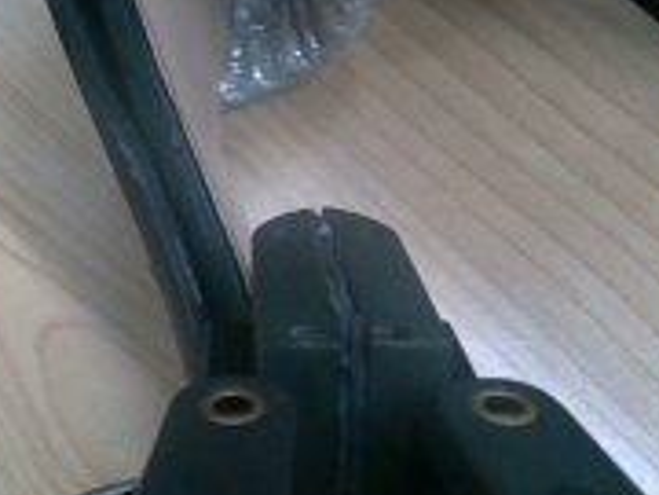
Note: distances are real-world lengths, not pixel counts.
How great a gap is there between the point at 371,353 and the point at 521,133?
0.126 meters

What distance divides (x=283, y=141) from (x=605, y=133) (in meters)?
0.077

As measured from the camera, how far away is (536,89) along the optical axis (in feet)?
0.654

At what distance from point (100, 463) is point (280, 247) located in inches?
2.98

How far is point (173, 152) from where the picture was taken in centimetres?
11.6

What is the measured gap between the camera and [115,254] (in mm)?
175

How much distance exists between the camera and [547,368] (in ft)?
0.581

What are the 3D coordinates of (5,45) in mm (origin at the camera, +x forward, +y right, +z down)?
(189, -80, -50)

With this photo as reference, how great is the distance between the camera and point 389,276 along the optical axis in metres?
0.098

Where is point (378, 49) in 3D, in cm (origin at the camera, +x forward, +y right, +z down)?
(19.9, 1.2, -4.9)

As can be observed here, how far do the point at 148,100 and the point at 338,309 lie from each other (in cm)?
5.6

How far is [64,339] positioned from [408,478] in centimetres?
10.7

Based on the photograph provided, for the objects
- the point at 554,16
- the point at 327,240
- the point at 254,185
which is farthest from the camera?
the point at 554,16

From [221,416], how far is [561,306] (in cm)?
12.6

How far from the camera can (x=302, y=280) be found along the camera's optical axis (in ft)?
0.317

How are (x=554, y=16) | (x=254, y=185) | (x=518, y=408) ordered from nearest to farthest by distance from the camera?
(x=518, y=408)
(x=254, y=185)
(x=554, y=16)

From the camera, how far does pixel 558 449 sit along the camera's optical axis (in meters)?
0.068

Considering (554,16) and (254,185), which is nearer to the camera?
(254,185)

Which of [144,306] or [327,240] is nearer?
[327,240]

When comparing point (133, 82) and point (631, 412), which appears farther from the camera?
point (631, 412)

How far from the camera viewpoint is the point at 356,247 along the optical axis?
11.3 centimetres

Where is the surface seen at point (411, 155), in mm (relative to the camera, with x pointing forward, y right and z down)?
(190, 19, -22)

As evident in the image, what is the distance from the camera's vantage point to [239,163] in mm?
185
